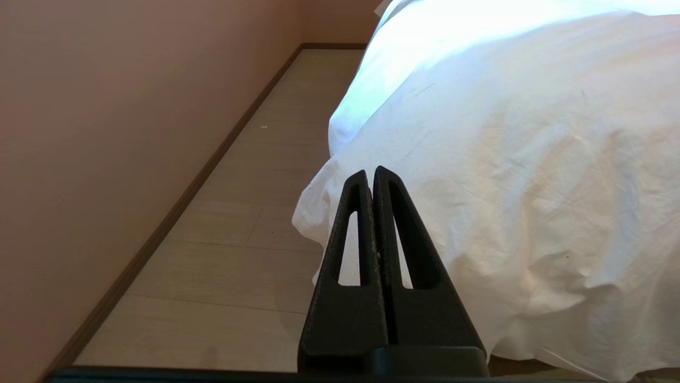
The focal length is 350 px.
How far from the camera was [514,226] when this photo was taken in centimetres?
36.6

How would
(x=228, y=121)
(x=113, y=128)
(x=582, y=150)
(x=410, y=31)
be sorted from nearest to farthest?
1. (x=582, y=150)
2. (x=410, y=31)
3. (x=113, y=128)
4. (x=228, y=121)

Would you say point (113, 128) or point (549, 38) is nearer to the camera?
point (549, 38)

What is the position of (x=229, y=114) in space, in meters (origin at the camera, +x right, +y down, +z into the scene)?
(-0.499, -0.341, 1.452)

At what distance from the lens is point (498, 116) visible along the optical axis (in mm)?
382

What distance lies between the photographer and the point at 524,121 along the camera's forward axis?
375 millimetres

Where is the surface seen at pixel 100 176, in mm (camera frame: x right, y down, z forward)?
(-587, -47, 809)

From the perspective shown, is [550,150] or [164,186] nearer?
[550,150]

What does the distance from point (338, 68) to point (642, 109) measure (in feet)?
6.41

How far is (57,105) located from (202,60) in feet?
1.99

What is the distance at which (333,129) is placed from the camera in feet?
1.89

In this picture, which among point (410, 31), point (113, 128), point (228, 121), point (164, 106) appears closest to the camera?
point (410, 31)

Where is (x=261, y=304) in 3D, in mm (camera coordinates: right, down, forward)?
(-215, 269, 860)

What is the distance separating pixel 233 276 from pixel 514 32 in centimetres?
82.5

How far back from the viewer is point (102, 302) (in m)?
0.83

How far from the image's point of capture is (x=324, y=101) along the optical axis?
5.868 feet

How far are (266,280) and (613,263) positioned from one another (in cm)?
75.9

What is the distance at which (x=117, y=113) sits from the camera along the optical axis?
2.786ft

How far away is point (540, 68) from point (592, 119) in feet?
0.27

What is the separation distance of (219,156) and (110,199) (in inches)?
22.06

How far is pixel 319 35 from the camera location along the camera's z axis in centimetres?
249.4

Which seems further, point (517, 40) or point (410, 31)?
point (410, 31)

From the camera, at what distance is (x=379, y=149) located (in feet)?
1.43
